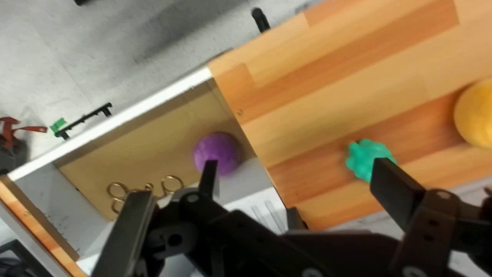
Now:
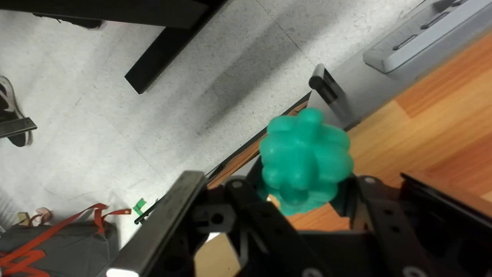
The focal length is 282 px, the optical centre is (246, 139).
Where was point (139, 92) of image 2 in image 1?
[77, 4]
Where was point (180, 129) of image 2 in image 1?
[117, 52]
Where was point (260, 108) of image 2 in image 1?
[201, 49]
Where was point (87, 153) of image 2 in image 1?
[0, 59]
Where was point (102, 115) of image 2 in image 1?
[26, 19]
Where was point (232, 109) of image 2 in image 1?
[174, 43]
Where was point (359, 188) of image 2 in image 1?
on the gripper
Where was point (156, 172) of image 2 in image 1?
[83, 94]
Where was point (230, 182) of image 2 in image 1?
on the gripper
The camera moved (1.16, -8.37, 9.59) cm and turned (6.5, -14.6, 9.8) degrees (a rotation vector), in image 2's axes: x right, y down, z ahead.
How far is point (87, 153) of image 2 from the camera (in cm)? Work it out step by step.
Same point in image 1: (0, 59)
Lens distortion: small
Without the rotation = (0, 59) rotated by (-6.5, 14.6, -9.8) degrees = (102, 132)
Disparity in y = 132 - 153 = -21 px
Pixels from centre = 132 - 139 = -7 px
Depth = (focal length · move down - pixels from centre · move ahead) / disparity = (282 · (-8.37) - (-7) · 9.59) / (-21) = (-2360.34 - (-67.13)) / (-21) = -2293.21 / (-21) = 109.2 cm
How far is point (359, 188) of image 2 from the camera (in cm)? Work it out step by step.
Same point in image 1: it moves with the camera, so can't triangulate
Estimated depth ≈ 12.1 cm
